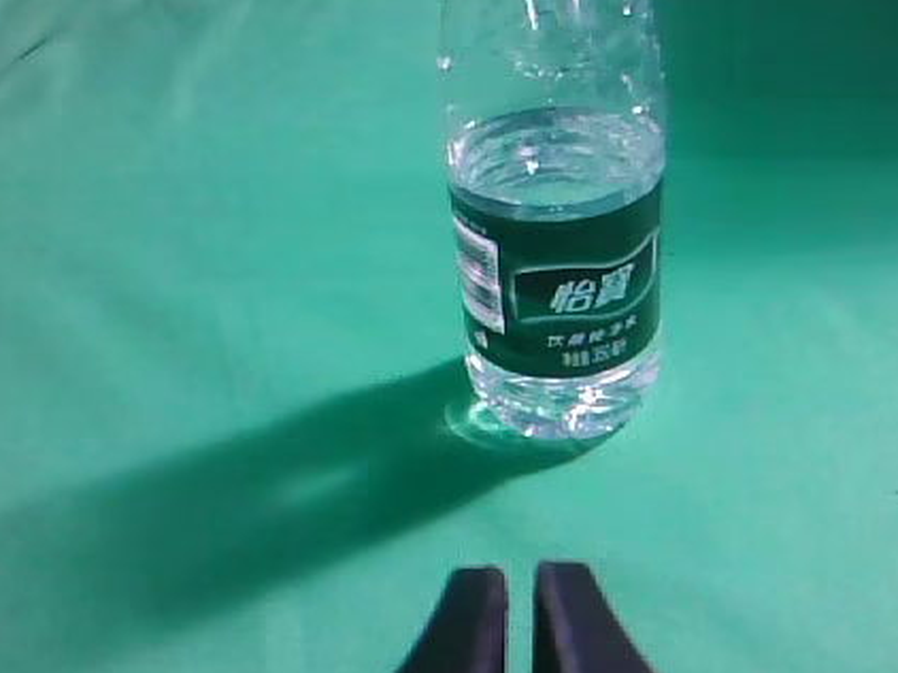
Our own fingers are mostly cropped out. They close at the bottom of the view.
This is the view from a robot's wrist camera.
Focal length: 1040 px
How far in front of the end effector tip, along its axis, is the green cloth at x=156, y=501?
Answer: Around 17.6 cm
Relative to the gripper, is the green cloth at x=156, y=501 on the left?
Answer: Yes
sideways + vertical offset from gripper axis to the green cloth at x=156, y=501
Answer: Left by 10.7 cm, down by 7.6 cm
